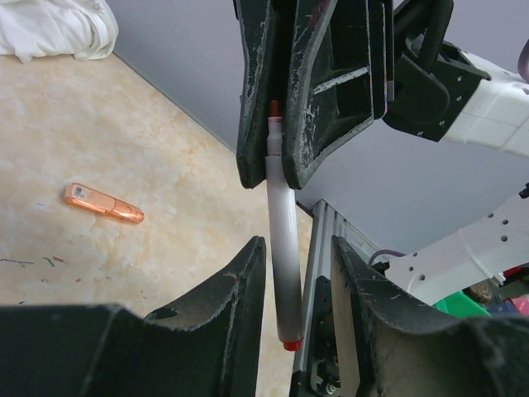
### Depth of the white pen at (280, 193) from the viewer? Reply in plain English.
10.9cm from the camera.

### Relative to the hand, does the orange highlighter fall on the left or right? Reply in plain English.
left

### find the forward offset of the orange highlighter from the fingertips along the gripper's pointing direction
Reply in plain English.
Approx. 16.7cm.

